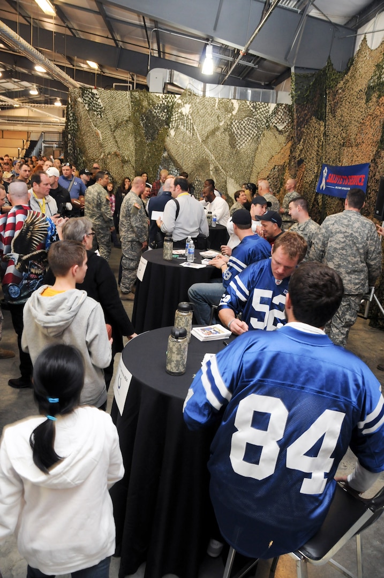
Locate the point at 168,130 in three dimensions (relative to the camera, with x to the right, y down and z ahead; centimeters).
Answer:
(-57, -386, 1027)

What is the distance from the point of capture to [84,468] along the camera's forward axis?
117cm

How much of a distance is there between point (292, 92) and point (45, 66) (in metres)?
5.44

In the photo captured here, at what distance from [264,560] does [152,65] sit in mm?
12909

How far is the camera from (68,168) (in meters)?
7.54

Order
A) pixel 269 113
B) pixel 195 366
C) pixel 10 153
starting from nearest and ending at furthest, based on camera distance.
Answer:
pixel 195 366, pixel 269 113, pixel 10 153

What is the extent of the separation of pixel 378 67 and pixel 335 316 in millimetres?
3658

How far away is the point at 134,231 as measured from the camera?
5531mm

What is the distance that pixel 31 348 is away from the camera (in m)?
2.11

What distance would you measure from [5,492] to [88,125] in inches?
414

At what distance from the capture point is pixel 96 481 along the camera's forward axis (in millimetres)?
1231

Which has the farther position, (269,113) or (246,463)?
(269,113)

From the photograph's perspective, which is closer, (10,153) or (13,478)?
(13,478)

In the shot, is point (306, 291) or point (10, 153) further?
point (10, 153)

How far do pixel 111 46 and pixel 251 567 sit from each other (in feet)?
42.4

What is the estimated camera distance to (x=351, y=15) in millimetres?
7039

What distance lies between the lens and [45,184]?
4.23m

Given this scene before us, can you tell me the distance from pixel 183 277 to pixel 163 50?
9.93 meters

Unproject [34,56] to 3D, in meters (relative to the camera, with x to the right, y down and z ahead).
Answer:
(-3.21, -4.74, 8.62)

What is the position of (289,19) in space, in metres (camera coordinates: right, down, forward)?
(1.83, -5.05, 7.91)

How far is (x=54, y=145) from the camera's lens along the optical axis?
79.7 feet

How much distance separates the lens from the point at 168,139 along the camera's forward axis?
33.8 feet

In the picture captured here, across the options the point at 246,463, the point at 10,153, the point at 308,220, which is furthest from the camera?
the point at 10,153
